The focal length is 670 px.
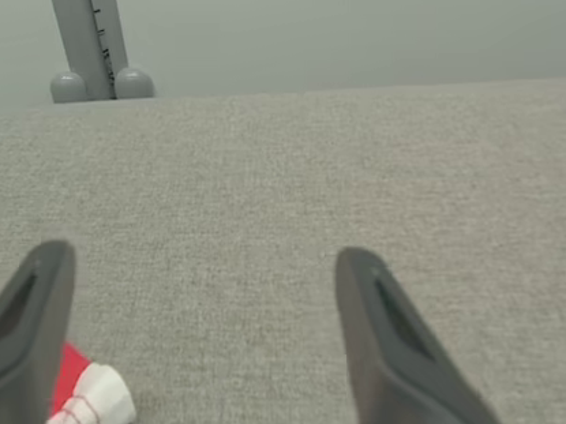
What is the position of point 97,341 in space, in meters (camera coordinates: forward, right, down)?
(0.219, -0.062, 0.043)

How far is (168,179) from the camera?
0.30 m

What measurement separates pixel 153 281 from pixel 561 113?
8.79 inches

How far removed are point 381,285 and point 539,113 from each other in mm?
280

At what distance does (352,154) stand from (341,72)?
1.247ft

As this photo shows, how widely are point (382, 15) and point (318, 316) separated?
47.6 cm

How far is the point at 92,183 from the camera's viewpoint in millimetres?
302

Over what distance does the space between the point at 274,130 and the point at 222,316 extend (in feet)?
0.47

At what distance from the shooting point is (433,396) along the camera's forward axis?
79 millimetres

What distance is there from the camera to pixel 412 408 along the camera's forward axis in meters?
0.08

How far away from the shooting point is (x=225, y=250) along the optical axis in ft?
0.84

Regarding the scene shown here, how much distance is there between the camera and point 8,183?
0.31m

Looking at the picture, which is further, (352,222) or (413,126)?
(413,126)

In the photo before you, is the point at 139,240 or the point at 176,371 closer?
the point at 176,371

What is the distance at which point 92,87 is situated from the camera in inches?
27.57

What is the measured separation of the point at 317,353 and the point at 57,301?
5.25 inches

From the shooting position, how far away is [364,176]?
297 millimetres

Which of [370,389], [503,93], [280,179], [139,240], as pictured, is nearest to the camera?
[370,389]

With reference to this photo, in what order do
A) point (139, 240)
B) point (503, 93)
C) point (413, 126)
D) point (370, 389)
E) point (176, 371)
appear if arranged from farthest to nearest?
point (503, 93), point (413, 126), point (139, 240), point (176, 371), point (370, 389)

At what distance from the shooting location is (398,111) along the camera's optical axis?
35.8cm

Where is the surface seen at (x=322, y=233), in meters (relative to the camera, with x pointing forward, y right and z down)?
(0.263, 0.015, 0.008)

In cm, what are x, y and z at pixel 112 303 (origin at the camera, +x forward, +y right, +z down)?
(23.4, -6.1, 3.2)

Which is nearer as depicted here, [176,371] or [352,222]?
[176,371]
